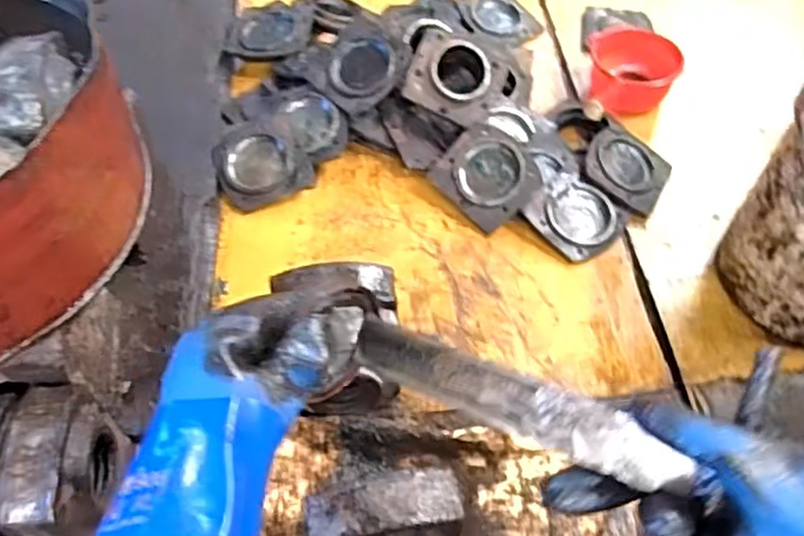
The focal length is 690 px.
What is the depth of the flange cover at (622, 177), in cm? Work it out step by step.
Edge pixels: (589, 142), (660, 195)
True size ≈ 14.0 cm
Size in pixels = √((660 - 589)² + (195 - 142)²) = 89 px
Distance from the camera = focal length · true size / size in pixels = 690 · 14.0 / 89 = 108.5 cm
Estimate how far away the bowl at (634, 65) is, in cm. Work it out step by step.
Edge pixels: (589, 70), (683, 70)
True size ≈ 16.4 cm
Size in pixels = 683 - 589 = 94 px
Distance from the camera = focal length · true size / size in pixels = 690 · 16.4 / 94 = 120.4 cm
